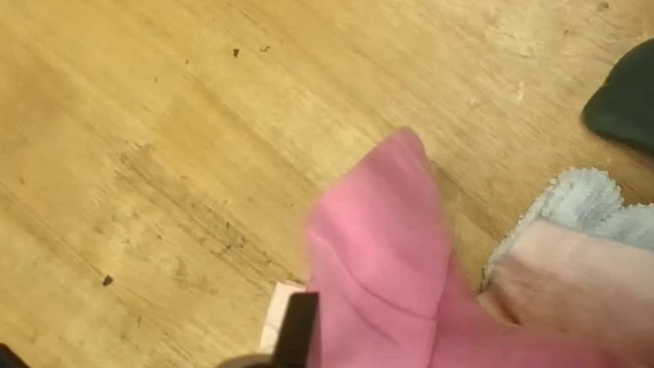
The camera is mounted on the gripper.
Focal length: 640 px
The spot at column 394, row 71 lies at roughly 0.330 meters from the camera.
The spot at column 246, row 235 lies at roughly 0.343 meters from the camera.
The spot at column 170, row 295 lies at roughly 0.351 meters from the camera.
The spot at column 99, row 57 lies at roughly 0.370 meters from the camera.
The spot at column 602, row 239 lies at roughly 0.230 meters from the camera.
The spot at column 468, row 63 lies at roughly 0.321 meters from the camera.
